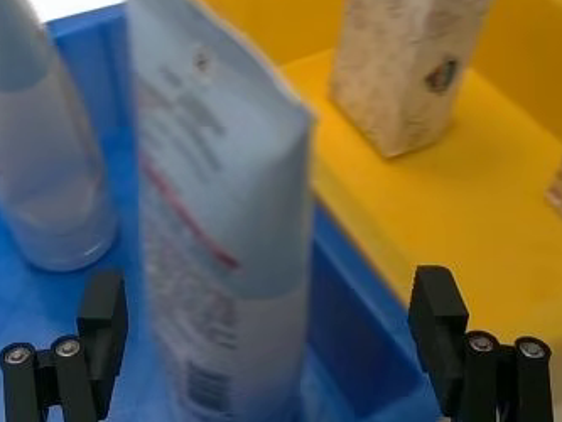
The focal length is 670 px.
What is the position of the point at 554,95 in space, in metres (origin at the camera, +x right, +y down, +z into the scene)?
(0.143, -0.061, 0.355)

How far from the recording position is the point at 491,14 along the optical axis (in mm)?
371

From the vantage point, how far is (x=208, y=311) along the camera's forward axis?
16.6 centimetres

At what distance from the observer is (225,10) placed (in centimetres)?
34.8

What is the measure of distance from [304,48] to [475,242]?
15.8 cm

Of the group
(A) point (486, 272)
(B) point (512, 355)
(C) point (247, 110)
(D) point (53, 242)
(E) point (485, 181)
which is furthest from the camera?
(E) point (485, 181)

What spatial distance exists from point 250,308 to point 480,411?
0.182 ft

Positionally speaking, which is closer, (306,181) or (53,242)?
(306,181)

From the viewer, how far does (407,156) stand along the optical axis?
1.157 ft

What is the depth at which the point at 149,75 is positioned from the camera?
0.146m

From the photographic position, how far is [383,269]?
21.7 centimetres

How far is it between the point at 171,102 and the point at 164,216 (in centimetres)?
3.4

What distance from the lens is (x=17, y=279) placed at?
0.942 ft

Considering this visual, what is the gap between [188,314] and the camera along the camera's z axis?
17.6cm

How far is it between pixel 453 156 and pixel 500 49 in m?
0.073

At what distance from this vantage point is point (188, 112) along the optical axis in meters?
0.139

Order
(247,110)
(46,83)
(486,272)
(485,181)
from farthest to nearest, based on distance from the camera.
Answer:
(485,181), (486,272), (46,83), (247,110)

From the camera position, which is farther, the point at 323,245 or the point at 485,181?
the point at 485,181

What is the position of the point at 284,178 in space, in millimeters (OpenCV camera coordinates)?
(1, -6, 126)

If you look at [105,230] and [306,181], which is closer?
[306,181]

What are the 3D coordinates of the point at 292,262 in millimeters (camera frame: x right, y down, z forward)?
(2, 12, 150)

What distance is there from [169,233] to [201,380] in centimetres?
5.1

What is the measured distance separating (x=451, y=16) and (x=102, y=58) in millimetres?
162
